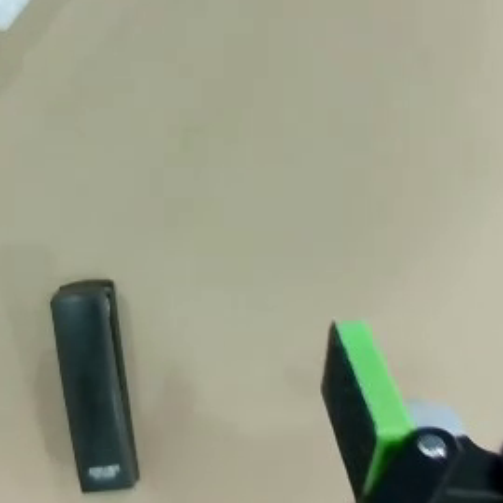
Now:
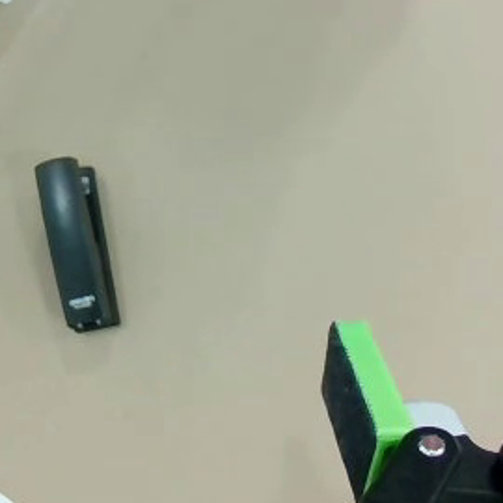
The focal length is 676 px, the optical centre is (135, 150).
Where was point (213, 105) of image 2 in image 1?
[269, 214]
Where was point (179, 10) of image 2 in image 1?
[233, 76]
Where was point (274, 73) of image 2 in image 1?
[346, 180]
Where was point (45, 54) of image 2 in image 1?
[53, 113]
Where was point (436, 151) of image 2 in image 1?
out of view
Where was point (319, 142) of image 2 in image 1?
[390, 275]
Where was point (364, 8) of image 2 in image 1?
[453, 106]
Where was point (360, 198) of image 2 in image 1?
[427, 346]
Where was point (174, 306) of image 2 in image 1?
[205, 460]
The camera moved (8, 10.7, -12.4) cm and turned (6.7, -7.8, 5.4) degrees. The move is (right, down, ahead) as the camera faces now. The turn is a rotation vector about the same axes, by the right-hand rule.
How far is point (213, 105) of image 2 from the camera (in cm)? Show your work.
Same point in image 1: (269, 214)
Lens distortion: small
Without the rotation = (269, 214) rotated by (-6.7, 7.8, -5.4) degrees = (381, 281)
Shift in y = 281 - 105 = 176 px
Pixels from centre = 281 - 150 = 131 px
Depth = (focal length × move down - pixels from centre × move ahead) / shift = (676 × 10.7 - 131 × (-12.4)) / 176 = (7233.2 - (-1624.4)) / 176 = 8857.6 / 176 = 50.3 cm
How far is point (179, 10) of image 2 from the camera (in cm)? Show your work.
Same point in image 1: (233, 76)
Lens distortion: small
Without the rotation = (233, 76) rotated by (-6.7, 7.8, -5.4) degrees = (324, 141)
Shift in x = 324 - 179 = 145 px
Pixels from centre = 324 - 135 = 189 px
Depth = (focal length × move right - pixels from centre × move ahead) / shift = (676 × 8 - 189 × (-12.4)) / 145 = (5408 - (-2343.6)) / 145 = 7751.6 / 145 = 53.5 cm
